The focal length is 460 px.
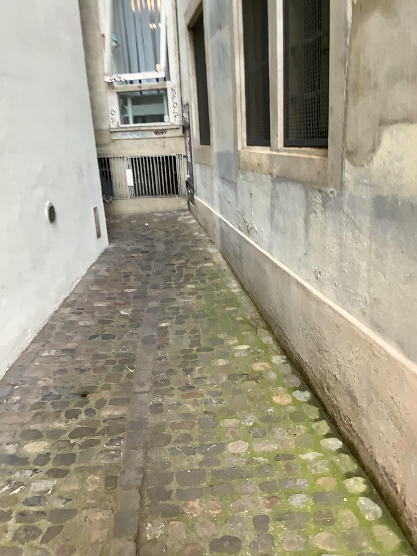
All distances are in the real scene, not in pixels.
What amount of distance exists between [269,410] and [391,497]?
2.27ft

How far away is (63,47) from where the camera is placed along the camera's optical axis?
3.91m

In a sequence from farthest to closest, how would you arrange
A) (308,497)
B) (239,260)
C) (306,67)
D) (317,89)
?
1. (239,260)
2. (306,67)
3. (317,89)
4. (308,497)

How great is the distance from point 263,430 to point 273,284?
954mm

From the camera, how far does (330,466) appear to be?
6.02ft

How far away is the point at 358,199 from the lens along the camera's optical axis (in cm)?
165

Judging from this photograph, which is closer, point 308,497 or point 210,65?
point 308,497

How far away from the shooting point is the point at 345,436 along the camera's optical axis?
1.93 metres

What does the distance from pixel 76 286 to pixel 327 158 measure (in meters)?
2.55

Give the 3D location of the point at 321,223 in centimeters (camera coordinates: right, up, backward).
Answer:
(50, 21, -202)

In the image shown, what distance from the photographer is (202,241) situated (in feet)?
15.8

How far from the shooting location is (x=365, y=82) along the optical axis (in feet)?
4.94

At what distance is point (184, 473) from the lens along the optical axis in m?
1.85

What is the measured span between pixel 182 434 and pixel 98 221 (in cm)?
315

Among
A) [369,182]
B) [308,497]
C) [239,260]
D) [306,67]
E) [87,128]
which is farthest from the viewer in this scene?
[87,128]

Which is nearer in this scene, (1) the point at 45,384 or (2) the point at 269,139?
(1) the point at 45,384

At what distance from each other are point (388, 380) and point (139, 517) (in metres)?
1.01

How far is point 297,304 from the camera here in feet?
7.87

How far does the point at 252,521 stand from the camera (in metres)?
1.63

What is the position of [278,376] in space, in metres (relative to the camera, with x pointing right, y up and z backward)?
(0.37, -0.55, -2.47)

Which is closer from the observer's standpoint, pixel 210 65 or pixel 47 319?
pixel 47 319

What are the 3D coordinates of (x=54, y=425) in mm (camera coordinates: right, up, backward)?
(-716, -719, -2166)

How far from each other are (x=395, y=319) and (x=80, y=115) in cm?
379
